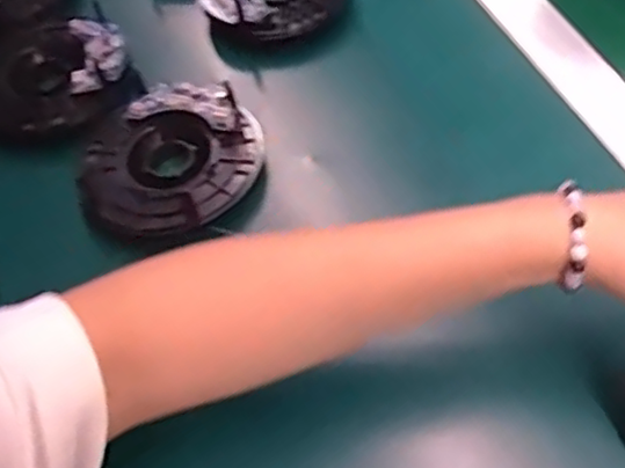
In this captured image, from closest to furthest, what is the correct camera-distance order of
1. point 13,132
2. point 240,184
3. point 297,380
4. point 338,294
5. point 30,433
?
1. point 30,433
2. point 338,294
3. point 297,380
4. point 240,184
5. point 13,132

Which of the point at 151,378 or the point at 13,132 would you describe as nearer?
the point at 151,378

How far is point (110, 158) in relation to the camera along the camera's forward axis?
0.437m

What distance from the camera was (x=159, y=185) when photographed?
42.7 centimetres

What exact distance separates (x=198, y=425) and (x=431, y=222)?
177mm

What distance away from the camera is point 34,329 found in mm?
278

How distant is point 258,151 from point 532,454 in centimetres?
22.3

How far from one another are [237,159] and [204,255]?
138 mm

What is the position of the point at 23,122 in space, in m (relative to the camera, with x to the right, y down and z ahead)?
(-0.172, -0.068, 0.458)

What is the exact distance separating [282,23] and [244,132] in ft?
0.313

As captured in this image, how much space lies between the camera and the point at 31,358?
0.882ft

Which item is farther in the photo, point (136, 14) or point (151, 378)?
point (136, 14)

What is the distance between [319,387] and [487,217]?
148 millimetres

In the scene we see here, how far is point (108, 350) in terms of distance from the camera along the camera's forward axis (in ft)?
0.958

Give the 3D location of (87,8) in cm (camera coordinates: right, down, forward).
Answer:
(-14.9, -15.2, 49.9)

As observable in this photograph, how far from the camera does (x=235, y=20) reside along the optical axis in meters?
0.481

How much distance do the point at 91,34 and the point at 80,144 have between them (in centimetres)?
8.1

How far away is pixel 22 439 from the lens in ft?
0.829

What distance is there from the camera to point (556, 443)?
333 mm

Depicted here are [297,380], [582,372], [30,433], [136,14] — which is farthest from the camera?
[136,14]

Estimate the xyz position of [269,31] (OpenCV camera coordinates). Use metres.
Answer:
(-0.028, -0.135, 0.482)

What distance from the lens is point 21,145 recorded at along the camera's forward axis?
46.8cm
